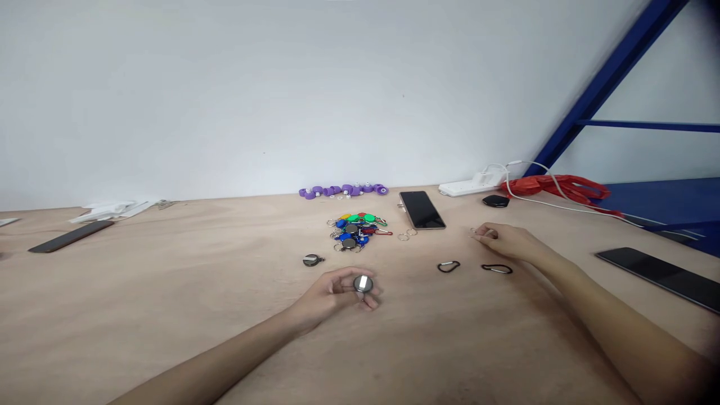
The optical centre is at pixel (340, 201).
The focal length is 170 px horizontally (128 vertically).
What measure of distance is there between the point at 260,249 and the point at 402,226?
0.353m

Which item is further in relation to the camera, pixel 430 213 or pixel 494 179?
pixel 494 179

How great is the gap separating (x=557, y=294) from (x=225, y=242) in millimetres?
648

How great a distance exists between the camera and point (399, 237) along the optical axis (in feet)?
1.353

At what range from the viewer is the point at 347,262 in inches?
14.17

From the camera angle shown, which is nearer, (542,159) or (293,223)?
(293,223)

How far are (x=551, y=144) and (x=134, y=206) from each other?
59.49 inches

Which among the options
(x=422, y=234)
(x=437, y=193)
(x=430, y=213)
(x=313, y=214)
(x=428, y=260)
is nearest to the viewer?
(x=428, y=260)

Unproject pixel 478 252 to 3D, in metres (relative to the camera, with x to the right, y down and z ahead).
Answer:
(0.283, 0.139, 0.357)

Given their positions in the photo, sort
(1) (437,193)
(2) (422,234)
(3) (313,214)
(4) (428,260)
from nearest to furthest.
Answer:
(4) (428,260) < (2) (422,234) < (3) (313,214) < (1) (437,193)

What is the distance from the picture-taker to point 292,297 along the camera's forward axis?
30.1cm

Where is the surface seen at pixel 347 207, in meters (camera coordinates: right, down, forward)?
(0.021, 0.026, 0.551)

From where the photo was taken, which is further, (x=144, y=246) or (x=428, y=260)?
(x=144, y=246)

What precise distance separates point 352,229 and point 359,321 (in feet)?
0.699

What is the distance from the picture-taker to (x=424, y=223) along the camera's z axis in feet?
1.435

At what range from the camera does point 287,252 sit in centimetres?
39.7

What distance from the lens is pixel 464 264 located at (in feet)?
1.093

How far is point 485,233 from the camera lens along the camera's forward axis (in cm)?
39.4

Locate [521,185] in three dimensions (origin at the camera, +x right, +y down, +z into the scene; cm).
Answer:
(49.4, -5.6, 47.5)

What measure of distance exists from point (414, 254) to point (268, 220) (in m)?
0.398

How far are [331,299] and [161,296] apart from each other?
34.6 cm

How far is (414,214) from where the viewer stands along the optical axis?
0.459m

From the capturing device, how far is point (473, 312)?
25.5 cm
